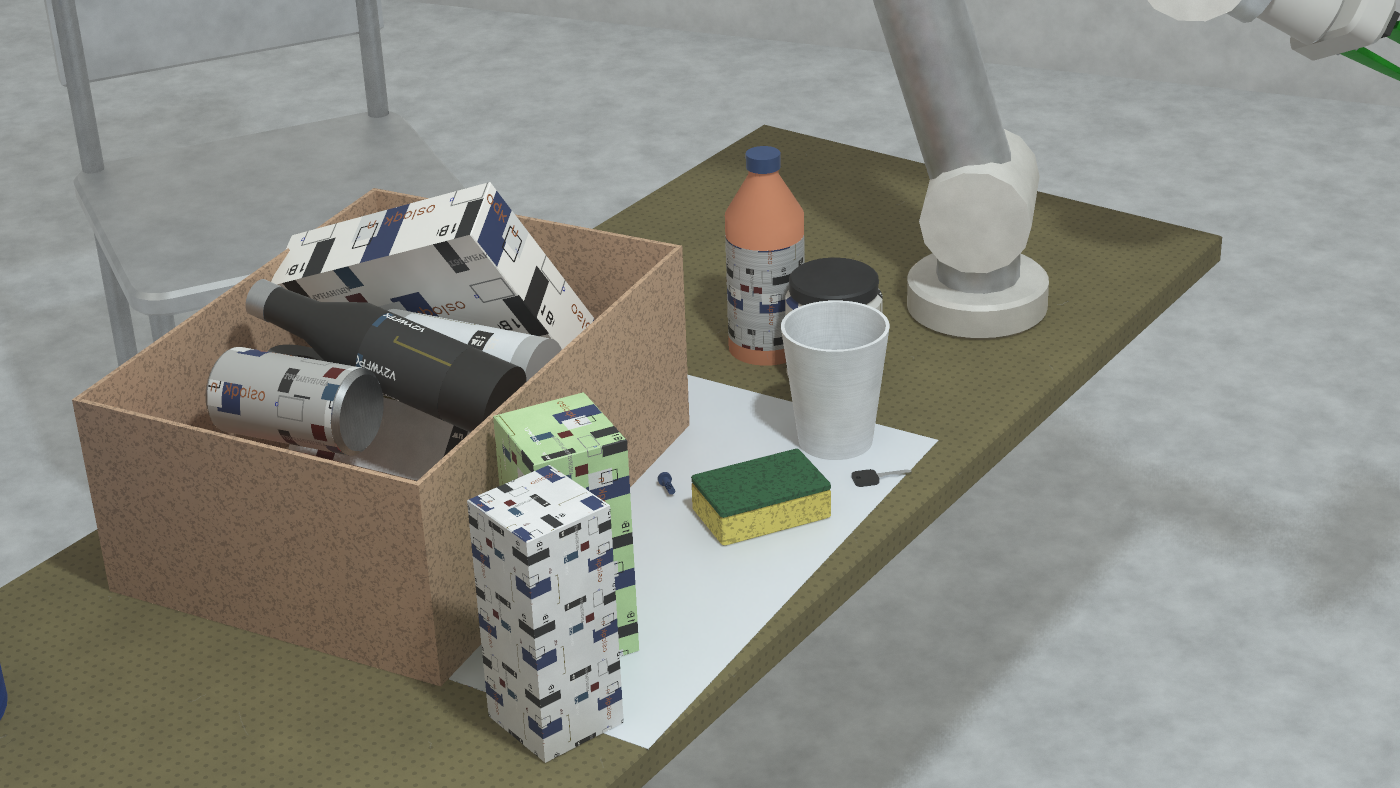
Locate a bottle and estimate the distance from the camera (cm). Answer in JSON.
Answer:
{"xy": [761, 258], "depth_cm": 196.6}

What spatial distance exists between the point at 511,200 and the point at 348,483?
2.338 metres

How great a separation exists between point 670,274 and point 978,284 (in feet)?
1.133

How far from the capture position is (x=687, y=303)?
6.981ft

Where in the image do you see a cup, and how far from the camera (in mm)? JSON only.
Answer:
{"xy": [835, 375], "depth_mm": 1822}

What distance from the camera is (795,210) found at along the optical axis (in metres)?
1.967

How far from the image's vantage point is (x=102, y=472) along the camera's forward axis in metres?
1.681

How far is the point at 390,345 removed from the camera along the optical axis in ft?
5.577

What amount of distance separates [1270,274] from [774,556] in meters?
1.994

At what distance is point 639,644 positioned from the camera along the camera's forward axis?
1.659m

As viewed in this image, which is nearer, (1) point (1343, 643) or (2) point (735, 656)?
(2) point (735, 656)

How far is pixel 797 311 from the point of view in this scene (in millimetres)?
1872

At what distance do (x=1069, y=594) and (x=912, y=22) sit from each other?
1075 millimetres

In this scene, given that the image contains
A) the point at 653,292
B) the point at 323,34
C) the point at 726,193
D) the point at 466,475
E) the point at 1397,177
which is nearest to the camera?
the point at 466,475

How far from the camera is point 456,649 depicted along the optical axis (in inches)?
64.30

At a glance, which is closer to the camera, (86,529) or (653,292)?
(653,292)

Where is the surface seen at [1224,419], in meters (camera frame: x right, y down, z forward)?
(0.732, 0.036, 3.160)

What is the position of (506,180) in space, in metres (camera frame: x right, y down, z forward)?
(-0.337, -0.372, 3.944)

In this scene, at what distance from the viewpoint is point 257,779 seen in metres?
1.540
